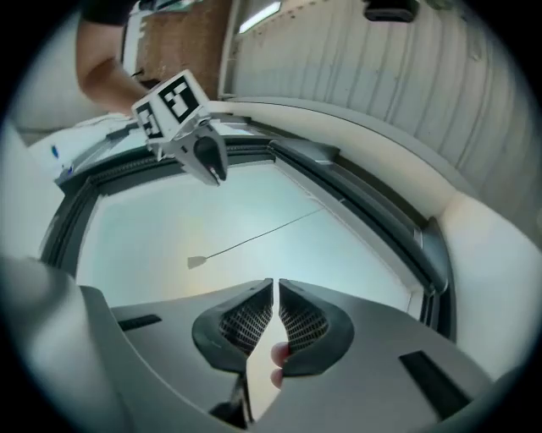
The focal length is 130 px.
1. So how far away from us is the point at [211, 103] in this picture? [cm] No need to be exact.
194 centimetres
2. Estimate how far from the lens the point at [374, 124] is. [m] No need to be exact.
0.72 metres
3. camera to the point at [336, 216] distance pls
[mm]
405 millimetres
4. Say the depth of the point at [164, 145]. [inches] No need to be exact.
6 inches
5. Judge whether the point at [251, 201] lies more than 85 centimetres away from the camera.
no
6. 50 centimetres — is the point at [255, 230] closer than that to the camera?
yes
